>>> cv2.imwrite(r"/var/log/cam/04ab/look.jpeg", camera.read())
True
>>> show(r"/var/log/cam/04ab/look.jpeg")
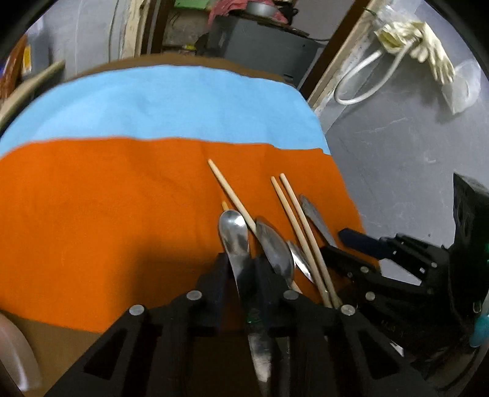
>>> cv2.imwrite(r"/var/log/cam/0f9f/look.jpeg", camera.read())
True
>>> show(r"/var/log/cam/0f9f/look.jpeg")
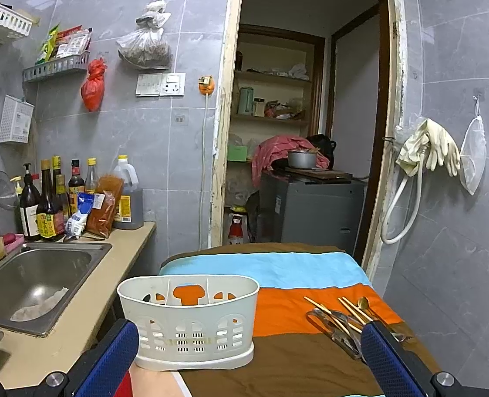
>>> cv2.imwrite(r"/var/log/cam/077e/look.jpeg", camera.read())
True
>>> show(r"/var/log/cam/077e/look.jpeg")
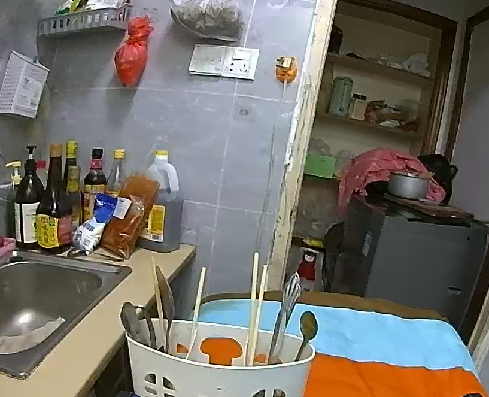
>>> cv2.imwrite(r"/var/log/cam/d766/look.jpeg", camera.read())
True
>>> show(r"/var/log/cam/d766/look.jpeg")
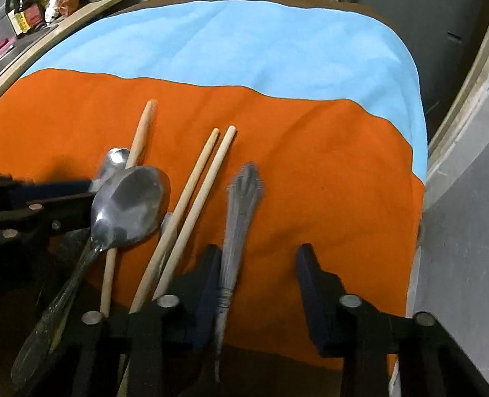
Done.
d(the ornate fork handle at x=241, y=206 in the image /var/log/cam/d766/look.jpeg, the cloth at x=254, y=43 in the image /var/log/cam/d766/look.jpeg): 6.2 inches
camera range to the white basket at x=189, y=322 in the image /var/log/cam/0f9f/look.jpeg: 11.8 inches
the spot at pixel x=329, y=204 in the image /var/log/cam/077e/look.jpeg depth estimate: 85.8 inches
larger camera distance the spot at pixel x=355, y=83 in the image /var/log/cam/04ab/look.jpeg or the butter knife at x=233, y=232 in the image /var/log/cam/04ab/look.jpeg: the spot at pixel x=355, y=83 in the image /var/log/cam/04ab/look.jpeg
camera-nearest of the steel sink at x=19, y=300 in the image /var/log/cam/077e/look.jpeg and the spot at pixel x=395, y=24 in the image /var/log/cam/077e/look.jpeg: the steel sink at x=19, y=300 in the image /var/log/cam/077e/look.jpeg
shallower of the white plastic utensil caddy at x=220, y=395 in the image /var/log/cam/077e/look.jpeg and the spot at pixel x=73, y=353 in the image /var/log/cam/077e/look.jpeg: the white plastic utensil caddy at x=220, y=395 in the image /var/log/cam/077e/look.jpeg
